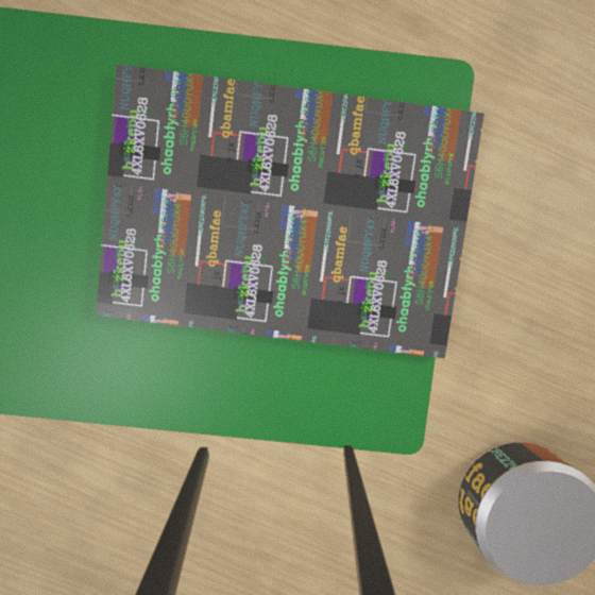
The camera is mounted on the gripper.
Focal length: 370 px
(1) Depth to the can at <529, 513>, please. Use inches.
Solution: 9.2 inches
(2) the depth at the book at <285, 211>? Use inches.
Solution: 9.5 inches
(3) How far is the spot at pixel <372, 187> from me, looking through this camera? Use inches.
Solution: 9.4 inches
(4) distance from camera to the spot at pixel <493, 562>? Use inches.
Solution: 9.3 inches
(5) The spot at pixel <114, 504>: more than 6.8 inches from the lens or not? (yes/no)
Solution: Yes
